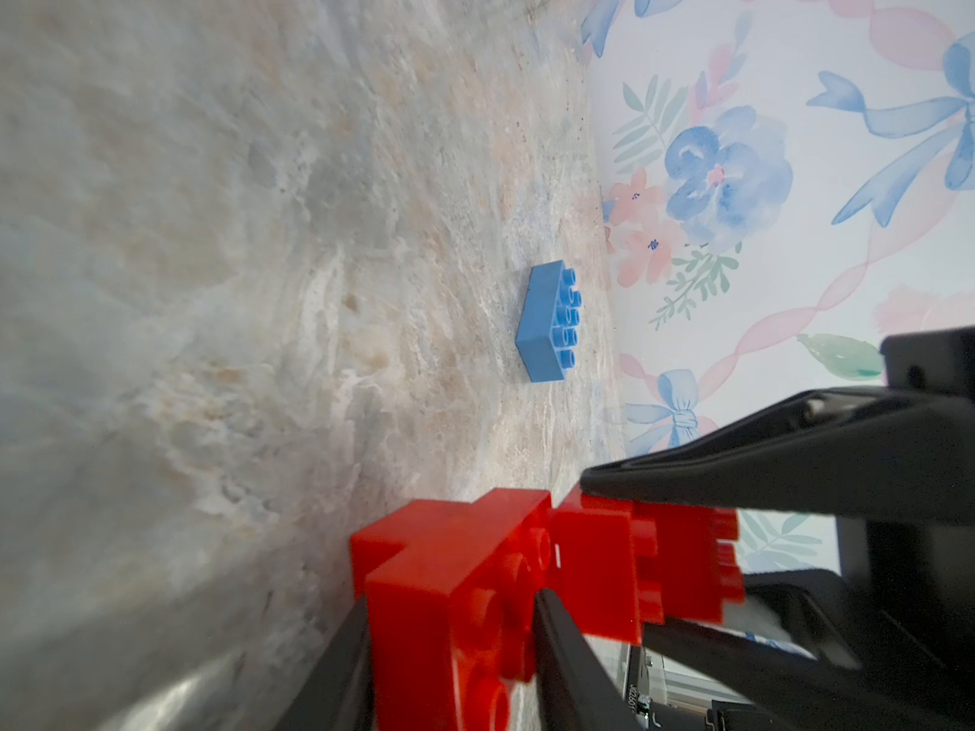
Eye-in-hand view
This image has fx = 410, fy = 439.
Prompt: In a depth map coloured red for near and blue for far, would the blue brick seen at <546, 323> be redder than the stepped red brick seen at <641, 570>?
Response: no

Prompt: If the blue brick seen at <546, 323> were put where the stepped red brick seen at <641, 570> is and the stepped red brick seen at <641, 570> where the blue brick seen at <546, 323> is, would the stepped red brick seen at <641, 570> be moving toward the camera?
Response: no

Prompt: For someone facing the lens head-on, which arm, left or right, could reach the stepped red brick seen at <641, 570> without crossing their body?
Response: left

Prompt: With a gradient filter shading the upper part of the frame, which of the blue brick seen at <546, 323> or the stepped red brick seen at <641, 570> receives heavier shading?
Response: the blue brick

